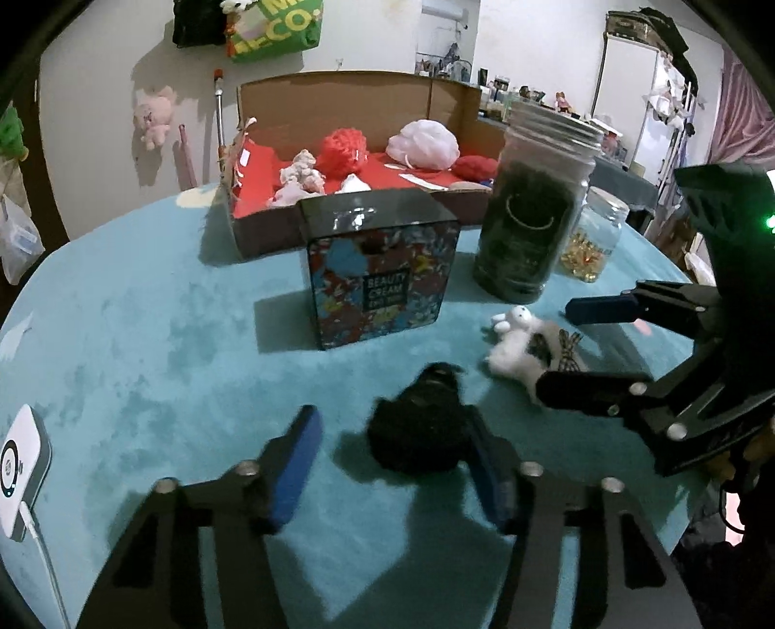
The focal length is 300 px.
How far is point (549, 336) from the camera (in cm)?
15.0
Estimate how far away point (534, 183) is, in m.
0.130
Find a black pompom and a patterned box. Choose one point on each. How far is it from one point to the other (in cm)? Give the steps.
Black pompom: at (418, 433), depth ~ 9.8 cm
Patterned box: at (380, 249), depth ~ 11.6 cm
Offset in the image plane ~ 6.9 cm
Depth offset = 11.6 - 9.8 = 1.8 cm
Straight-line distance = sqrt(offset in the image plane**2 + depth offset**2) = sqrt(6.9**2 + 1.8**2) = 7.1 cm
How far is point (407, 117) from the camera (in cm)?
36.7
